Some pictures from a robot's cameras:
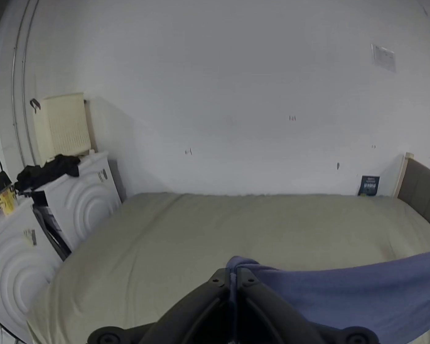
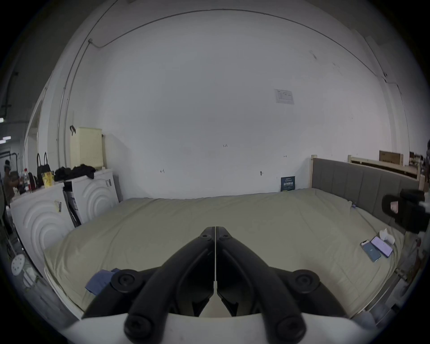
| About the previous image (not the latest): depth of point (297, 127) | 95.0 centimetres. |
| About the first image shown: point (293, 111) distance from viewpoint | 92.4 centimetres. |
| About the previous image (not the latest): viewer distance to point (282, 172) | 107.3 centimetres. |
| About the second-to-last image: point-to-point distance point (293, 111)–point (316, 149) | 28.4 centimetres. |
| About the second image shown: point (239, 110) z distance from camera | 112.5 centimetres. |
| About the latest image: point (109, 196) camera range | 104.1 centimetres. |
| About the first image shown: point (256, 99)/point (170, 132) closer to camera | Point (256, 99). |
